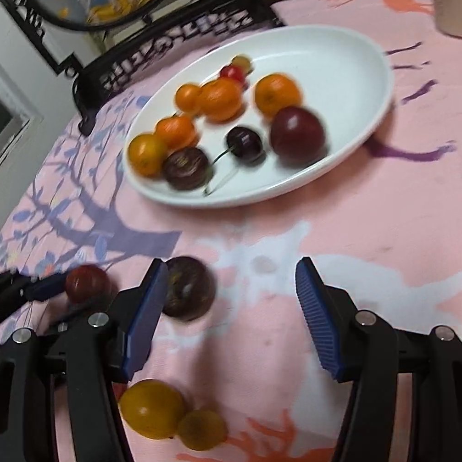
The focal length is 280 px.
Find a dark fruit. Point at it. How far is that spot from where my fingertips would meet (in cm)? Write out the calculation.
Where the fingertips would meet: pixel (236, 271), depth ~ 12.9 cm
Dark fruit: pixel (297, 132), depth ~ 17.1 cm
Ahead = object depth - fingertip depth = 17.1 - 12.9 = 4.2 cm
Right of the fingertips ~ 3.9 cm
Down from the fingertips ~ -7.5 cm
Distance = sqrt(ahead**2 + right**2 + down**2) = sqrt(4.2**2 + 3.9**2 + (-7.5)**2) = 9.4 cm
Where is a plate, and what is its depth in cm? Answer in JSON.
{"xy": [343, 74], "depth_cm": 23.5}
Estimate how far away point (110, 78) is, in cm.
45.9
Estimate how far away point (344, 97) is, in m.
0.219
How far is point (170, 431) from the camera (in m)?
0.105
